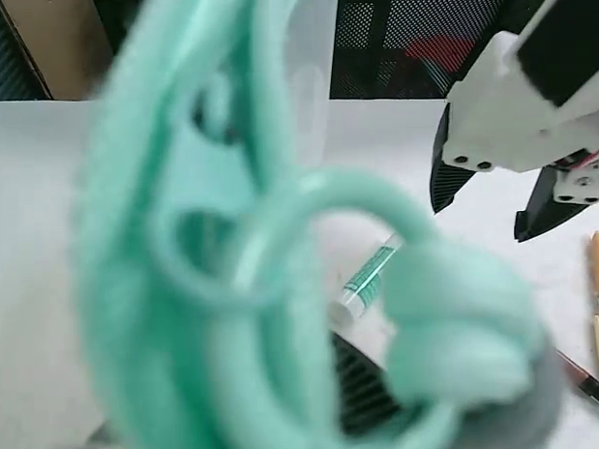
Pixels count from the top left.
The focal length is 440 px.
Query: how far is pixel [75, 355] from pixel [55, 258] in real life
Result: roughly 81 mm
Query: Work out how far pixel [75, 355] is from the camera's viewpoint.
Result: roughly 251 mm
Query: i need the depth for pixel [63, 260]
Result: roughly 299 mm
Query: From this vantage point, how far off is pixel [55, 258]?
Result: roughly 300 mm
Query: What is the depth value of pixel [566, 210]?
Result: roughly 210 mm
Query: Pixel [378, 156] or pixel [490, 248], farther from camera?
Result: pixel [378, 156]
